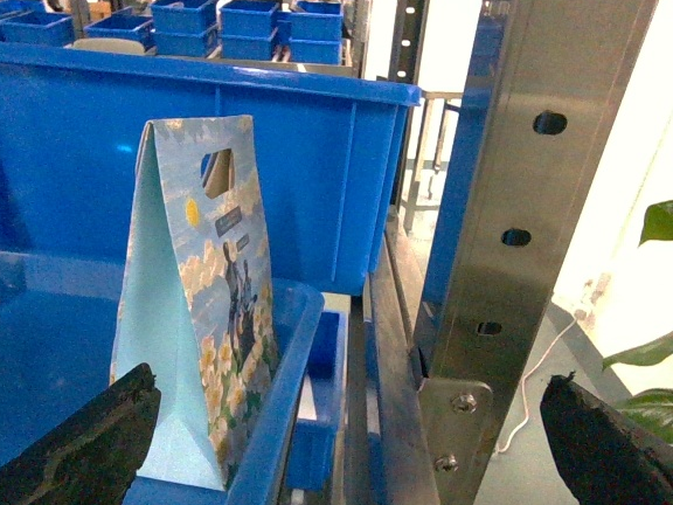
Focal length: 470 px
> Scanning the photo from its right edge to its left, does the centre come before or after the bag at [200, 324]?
Before
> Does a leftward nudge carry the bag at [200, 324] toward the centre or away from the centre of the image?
Away from the centre
